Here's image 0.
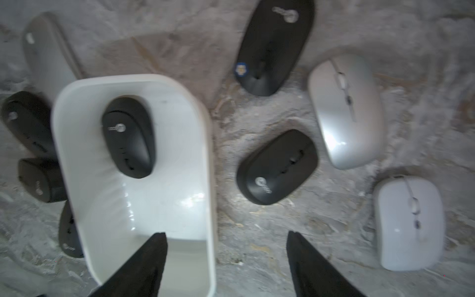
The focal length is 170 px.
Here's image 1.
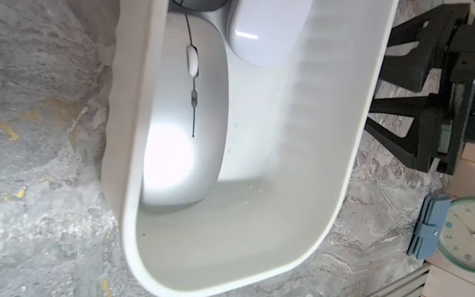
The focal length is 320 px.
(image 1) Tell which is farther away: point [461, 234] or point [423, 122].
Point [461, 234] is further away.
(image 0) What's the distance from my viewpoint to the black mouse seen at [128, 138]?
Looks like 0.197m.
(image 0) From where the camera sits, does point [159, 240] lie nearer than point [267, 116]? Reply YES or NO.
YES
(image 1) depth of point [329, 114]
It's roughly 0.230m from the lens.
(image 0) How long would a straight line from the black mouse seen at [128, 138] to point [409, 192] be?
0.313m
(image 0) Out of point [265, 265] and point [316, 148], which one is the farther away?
Probably point [265, 265].
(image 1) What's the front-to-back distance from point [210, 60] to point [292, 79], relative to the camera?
Just about 0.069m.
